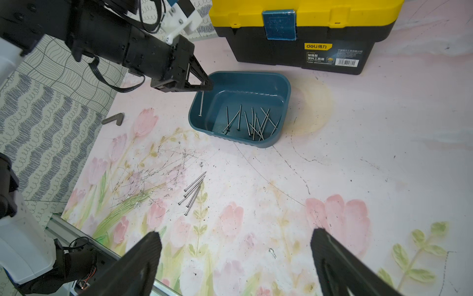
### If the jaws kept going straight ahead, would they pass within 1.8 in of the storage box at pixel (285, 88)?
No

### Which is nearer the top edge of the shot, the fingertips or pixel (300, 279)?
The fingertips

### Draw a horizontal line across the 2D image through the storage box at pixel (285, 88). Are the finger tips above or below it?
Below

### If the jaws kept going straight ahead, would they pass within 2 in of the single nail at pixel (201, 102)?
No

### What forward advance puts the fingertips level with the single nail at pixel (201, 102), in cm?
About 39.9 cm

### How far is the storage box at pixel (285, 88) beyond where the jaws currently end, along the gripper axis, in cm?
About 33.0 cm

